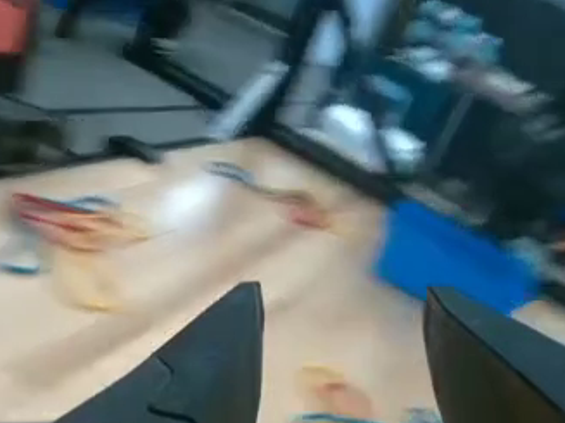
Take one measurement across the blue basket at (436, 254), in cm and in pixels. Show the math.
Actual size: about 13.7 cm
Edges: (387, 235), (523, 303)
Apparent size = sqrt((523 - 387)^2 + (303 - 235)^2) = 152 px
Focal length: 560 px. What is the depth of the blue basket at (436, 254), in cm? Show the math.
Depth = focal length * actual size / apparent size = 560 * 13.7 / 152 = 50.5 cm
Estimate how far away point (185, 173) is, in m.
0.59
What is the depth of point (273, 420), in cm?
32.9
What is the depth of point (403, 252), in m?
0.54
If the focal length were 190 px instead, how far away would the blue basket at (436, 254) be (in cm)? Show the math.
Depth = focal length * actual size / apparent size = 190 * 13.7 / 152 = 17.1 cm
